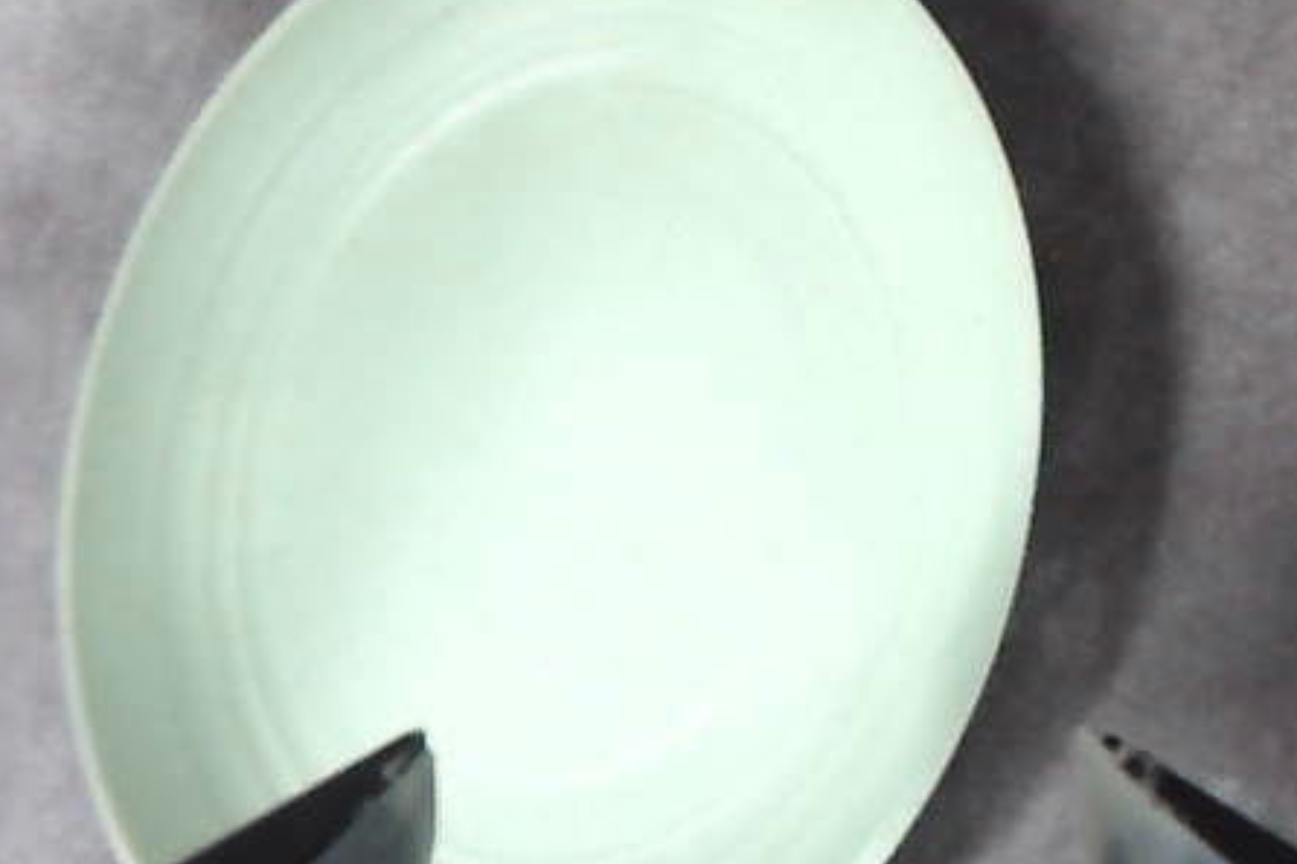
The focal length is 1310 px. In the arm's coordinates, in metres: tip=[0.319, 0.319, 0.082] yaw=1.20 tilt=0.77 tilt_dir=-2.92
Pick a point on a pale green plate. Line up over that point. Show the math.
Pale green plate: pixel (559, 402)
Where the gripper would land: (928, 784)
Gap right in the image ≈ -0.076 m
Gap up in the image ≈ 0.068 m
Image right, in the arm's axes = (cos(yaw), sin(yaw)) = (cos(1.20), sin(1.20)) = (0.362, 0.932)
Image up, in the arm's axes = (-sin(yaw), cos(yaw)) = (-0.932, 0.362)
Move = gap right × image right + gap up × image up = -0.076 × (0.362, 0.932) + 0.068 × (-0.932, 0.362) = (-0.091, -0.046) m
Goal = tip + move = (0.319, 0.319) + (-0.091, -0.046) = (0.228, 0.273) m
Length of the move = √((-0.091)² + (-0.046)²) = 0.102 m
Lined up to begin with (within 0.02 m)? 0.102 ≥ 0.02, so no
